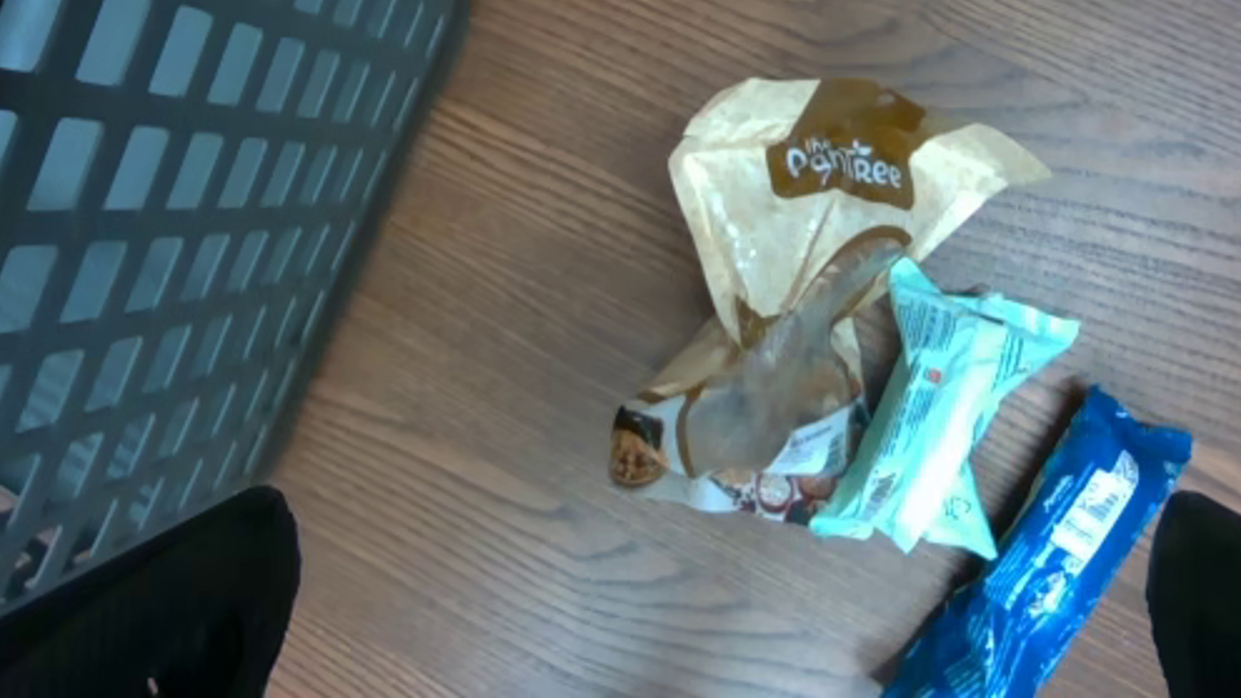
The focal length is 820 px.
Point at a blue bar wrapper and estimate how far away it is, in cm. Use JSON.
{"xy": [997, 639], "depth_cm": 33.9}
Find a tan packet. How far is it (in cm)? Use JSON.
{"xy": [829, 181], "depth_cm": 31.2}
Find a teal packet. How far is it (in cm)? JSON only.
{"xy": [979, 338], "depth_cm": 33.4}
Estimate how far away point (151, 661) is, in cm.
7.3
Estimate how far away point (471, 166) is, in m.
0.413
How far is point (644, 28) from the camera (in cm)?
39.7
